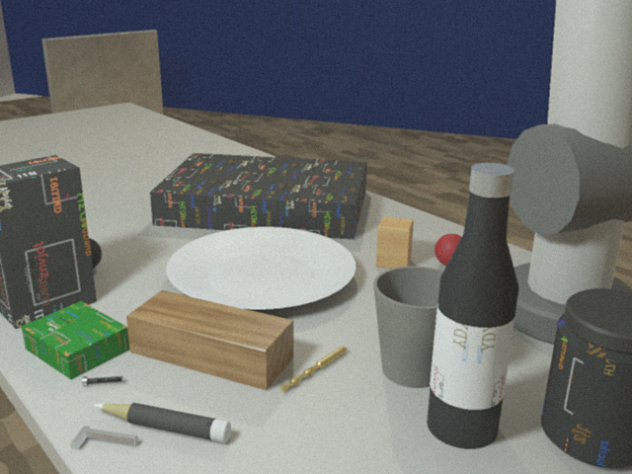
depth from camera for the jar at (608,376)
52 centimeters.
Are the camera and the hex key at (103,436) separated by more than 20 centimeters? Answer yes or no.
Yes.
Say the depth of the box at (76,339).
66 centimeters.
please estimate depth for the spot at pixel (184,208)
98 centimeters.
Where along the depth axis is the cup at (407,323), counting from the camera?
61 centimeters.
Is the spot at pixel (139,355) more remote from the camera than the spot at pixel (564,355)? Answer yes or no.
Yes.
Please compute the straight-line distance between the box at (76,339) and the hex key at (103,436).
13 centimeters.
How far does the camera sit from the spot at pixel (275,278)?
84 centimeters.
